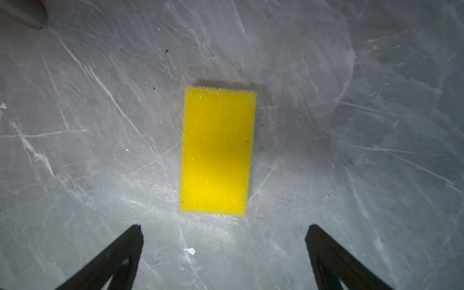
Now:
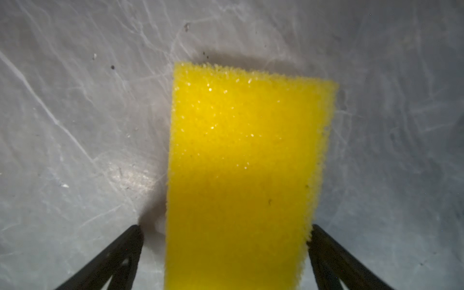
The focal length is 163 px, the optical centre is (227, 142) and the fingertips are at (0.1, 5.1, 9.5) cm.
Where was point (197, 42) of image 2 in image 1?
[195, 75]
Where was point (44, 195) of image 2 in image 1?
[115, 155]
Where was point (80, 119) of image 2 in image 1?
[136, 114]
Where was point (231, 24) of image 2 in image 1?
[211, 65]
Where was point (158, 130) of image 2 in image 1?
[175, 119]
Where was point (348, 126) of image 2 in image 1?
[275, 114]
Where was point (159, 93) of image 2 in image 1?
[176, 100]
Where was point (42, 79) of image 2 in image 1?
[119, 95]
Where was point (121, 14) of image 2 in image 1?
[158, 63]
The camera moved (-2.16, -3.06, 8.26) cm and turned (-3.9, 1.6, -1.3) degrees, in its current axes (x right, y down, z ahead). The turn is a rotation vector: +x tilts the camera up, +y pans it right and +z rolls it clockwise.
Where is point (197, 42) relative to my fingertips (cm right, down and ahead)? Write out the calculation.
Match in image 1: (195, 75)
Lens distortion: small, but non-square pixels can throw off triangulation
Estimated depth ≈ 8.5 cm
Right of the camera ≈ -1.6 cm
Down from the camera ≈ -4.9 cm
From the fingertips = (right, down, depth) - fingertips = (-1.6, -4.9, 8.5) - (0.1, 5.1, 9.5) = (-1.7, -10.0, -1.0) cm
Between the fingers? no
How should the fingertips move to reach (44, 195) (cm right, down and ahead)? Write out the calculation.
Match in image 1: (115, 155)
Lens distortion: small
Corrected for the turn = (115, 155) rotated by (3.9, -1.6, 1.3) degrees = (108, 141)
Parallax in x = 108 - 44 = 64 px
Pixels from centre = 108 - 227 = -119 px
Depth = (focal length · move right - pixels from centre · move ahead) / parallax = (163 · (-2.16) - (-119) · 8.26) / 64 = (-352.08 - (-982.94)) / 64 = 630.86 / 64 = 9.9 cm
Right of the camera ≈ -11.1 cm
Down from the camera ≈ 3.0 cm
From the fingertips = (right, down, depth) - fingertips = (-11.1, 3.0, 9.9) - (0.1, 5.1, 9.5) = (-11.2, -2.1, 0.4) cm
Between the fingers? no
